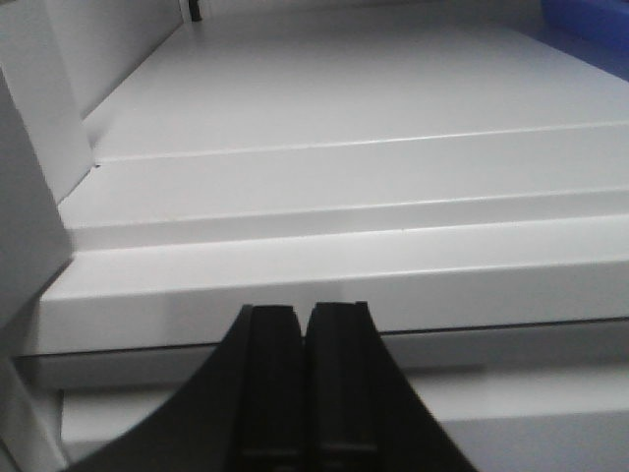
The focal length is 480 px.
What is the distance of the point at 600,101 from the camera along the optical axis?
245 millimetres

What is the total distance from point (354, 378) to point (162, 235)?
0.11 metres

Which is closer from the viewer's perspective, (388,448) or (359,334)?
(388,448)

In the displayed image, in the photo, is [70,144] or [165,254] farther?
[70,144]

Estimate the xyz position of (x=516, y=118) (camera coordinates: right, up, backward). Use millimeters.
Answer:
(102, 46, -234)

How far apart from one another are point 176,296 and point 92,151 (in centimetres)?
11.3

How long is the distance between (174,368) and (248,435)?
4.15 inches

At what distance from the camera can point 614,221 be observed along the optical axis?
0.550 ft

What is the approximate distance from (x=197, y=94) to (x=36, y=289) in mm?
176

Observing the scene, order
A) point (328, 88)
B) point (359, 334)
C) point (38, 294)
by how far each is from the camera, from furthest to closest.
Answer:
point (328, 88) > point (38, 294) > point (359, 334)

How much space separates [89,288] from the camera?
0.16m

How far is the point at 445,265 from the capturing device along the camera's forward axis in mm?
154

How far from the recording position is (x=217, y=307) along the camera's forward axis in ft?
0.52

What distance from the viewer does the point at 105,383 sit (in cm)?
17.1

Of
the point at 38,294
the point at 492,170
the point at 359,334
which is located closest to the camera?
the point at 359,334

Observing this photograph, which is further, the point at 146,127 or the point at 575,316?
the point at 146,127

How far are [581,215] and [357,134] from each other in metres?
0.10

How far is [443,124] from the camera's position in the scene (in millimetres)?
234

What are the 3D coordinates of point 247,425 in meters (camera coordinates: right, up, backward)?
(-0.009, -0.032, -0.075)

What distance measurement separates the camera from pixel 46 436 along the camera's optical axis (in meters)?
0.18

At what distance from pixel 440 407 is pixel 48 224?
154 millimetres

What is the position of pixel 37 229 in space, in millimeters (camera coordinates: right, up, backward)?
(-83, -5, -153)

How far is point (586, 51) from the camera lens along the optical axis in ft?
1.04
